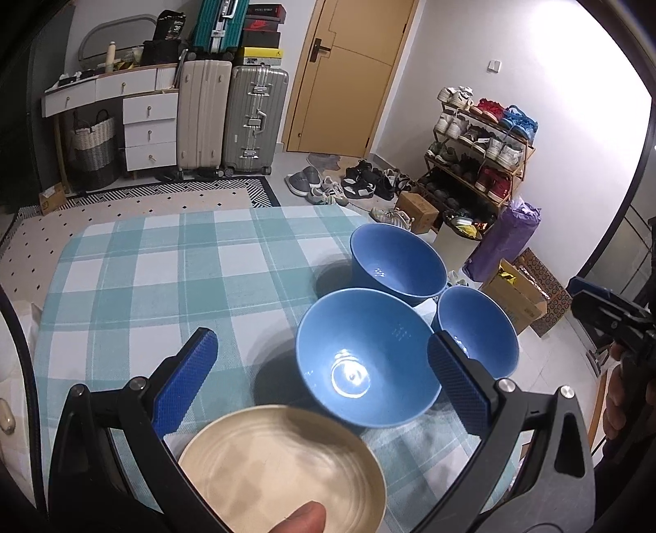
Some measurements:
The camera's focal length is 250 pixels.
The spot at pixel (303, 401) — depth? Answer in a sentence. I'd estimate 30 cm.
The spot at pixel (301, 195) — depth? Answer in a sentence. I'd estimate 183 cm.
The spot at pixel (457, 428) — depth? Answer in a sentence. I'd estimate 29 cm.
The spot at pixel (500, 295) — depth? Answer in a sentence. I'd estimate 111 cm.
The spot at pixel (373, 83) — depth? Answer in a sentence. I'd estimate 227 cm.
